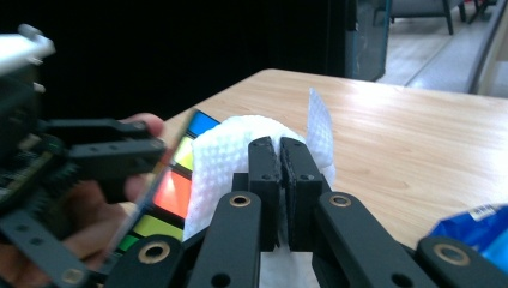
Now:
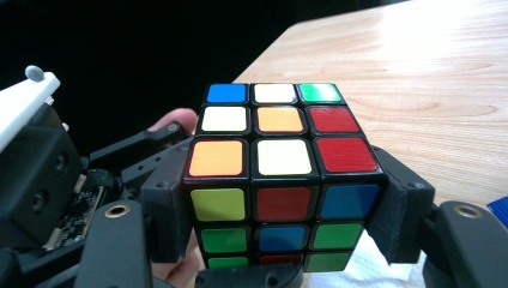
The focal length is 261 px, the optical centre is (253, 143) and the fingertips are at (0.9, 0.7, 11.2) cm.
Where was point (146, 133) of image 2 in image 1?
[113, 122]
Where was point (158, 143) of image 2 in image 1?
[120, 134]
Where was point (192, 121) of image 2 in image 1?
[157, 128]
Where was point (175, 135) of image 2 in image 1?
[138, 133]
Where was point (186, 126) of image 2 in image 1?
[150, 129]
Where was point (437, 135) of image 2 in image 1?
[363, 196]
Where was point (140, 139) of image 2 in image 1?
[105, 125]
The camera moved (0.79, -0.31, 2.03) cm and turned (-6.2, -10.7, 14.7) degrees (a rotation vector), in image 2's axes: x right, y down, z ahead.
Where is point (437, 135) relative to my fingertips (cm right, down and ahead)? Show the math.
Same point in image 1: (363, 196)
Lens distortion: small
Corrected for the turn = (363, 196) rotated by (6.2, 10.7, -14.7) degrees = (432, 133)
Parallax in x = 432 - 437 = -5 px, too small to triangulate
Depth ≈ 23.0 cm
Right of the camera ≈ 16.4 cm
Down from the camera ≈ -0.8 cm
From the fingertips = (right, down, depth) - fingertips = (16.4, -0.8, 23.0) - (0.9, 0.7, 11.2) = (15.5, -1.5, 11.8) cm
Between the fingers? no
